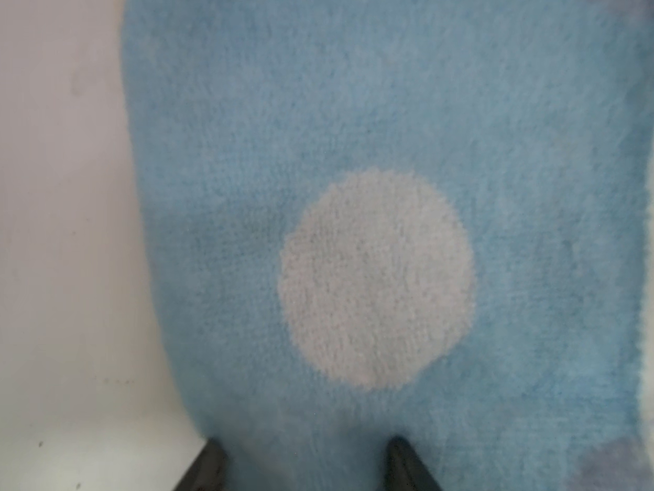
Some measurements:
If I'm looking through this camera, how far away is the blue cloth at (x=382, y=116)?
It's roughly 0.086 m from the lens.

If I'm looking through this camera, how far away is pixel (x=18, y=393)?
It's roughly 0.089 m from the lens.

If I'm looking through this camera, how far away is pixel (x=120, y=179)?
It's roughly 0.086 m from the lens.

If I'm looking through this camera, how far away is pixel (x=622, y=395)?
It's roughly 0.097 m from the lens.

